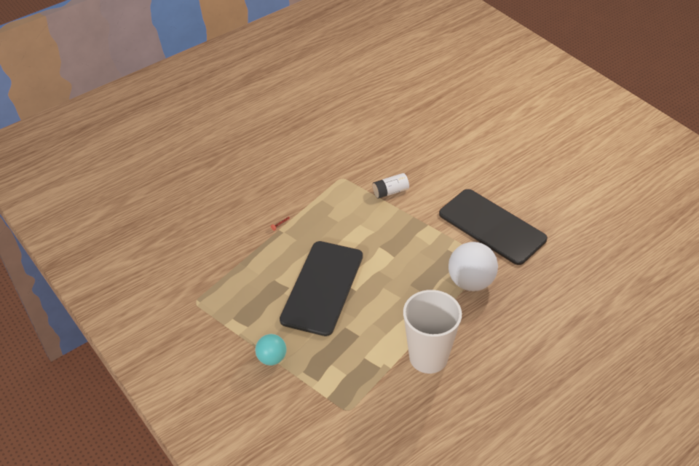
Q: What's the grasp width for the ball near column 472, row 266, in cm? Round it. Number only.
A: 6
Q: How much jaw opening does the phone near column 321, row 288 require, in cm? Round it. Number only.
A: 8
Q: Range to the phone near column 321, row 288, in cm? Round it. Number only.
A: 120
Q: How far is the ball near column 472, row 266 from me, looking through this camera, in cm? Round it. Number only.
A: 115
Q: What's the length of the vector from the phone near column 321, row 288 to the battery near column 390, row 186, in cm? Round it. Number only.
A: 21
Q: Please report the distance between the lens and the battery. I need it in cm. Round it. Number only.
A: 131
